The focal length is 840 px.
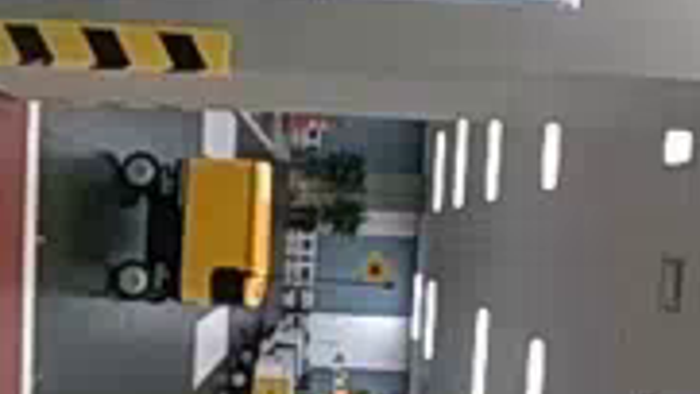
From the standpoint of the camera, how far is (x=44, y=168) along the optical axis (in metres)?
3.146

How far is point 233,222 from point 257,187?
20.3cm

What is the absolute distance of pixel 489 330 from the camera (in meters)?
8.367

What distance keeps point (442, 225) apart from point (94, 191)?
286.14 inches

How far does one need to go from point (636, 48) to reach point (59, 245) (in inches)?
90.56

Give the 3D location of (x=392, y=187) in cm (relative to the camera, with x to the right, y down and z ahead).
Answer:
(57.8, -10.8, 1173.9)

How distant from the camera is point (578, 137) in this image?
584.1cm

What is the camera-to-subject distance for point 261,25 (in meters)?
2.047

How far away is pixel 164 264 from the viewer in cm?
411.2

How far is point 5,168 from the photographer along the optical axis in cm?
272.8

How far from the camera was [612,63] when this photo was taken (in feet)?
6.713

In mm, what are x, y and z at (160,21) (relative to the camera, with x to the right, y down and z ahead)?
(-454, -415, 2046)

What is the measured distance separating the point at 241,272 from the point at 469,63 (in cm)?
223.6

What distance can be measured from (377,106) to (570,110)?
1.863 feet

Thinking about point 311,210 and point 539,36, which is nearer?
point 539,36

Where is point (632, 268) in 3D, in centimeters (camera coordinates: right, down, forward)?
(152.5, 39.5, 457.3)

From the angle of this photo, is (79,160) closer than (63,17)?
No

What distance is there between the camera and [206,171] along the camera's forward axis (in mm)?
4095

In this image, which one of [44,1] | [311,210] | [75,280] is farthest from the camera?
[311,210]

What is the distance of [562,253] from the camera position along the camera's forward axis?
236.92 inches

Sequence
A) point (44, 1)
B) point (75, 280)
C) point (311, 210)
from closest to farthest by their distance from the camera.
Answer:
point (44, 1) → point (75, 280) → point (311, 210)

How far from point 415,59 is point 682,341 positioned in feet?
8.042
